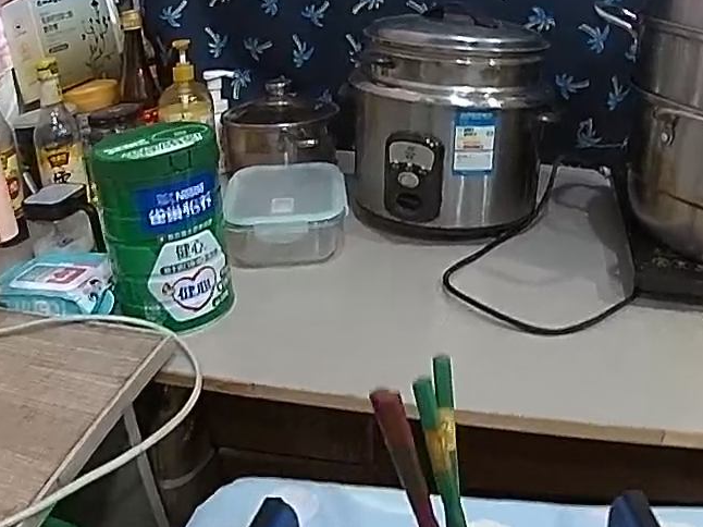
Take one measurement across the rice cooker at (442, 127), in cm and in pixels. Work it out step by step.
Physical span ≈ 23.2 cm
Edge pixels: (354, 127), (542, 127)
Apparent span = 542 - 354 = 188 px
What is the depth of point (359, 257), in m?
0.791
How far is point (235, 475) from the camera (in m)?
0.825
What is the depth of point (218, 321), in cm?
65.9
